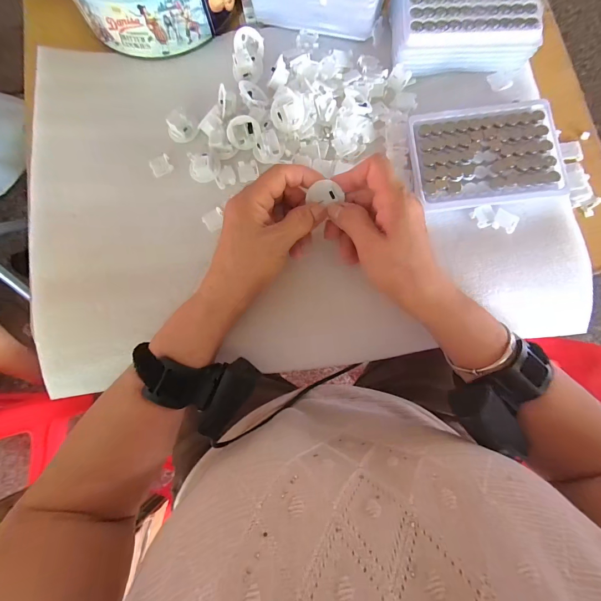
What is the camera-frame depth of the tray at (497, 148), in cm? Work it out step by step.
Edge pixels: (412, 167), (559, 144)
Actual size across the line of sight ≈ 13.8 cm
Size in the image = √((559 − 412)² + (167 − 144)²) = 149 px
Focal length ≈ 320 px
Distance = focal length × actual size ÷ size in the image = 320 × 13.8 ÷ 149 = 29.6 cm
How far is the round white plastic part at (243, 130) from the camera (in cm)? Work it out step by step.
Edge pixels: (243, 115), (243, 150)
Actual size across the line of sight ≈ 3.6 cm
Size in the image = 150 − 115 = 35 px
Distance = focal length × actual size ÷ size in the image = 320 × 3.6 ÷ 35 = 32.9 cm
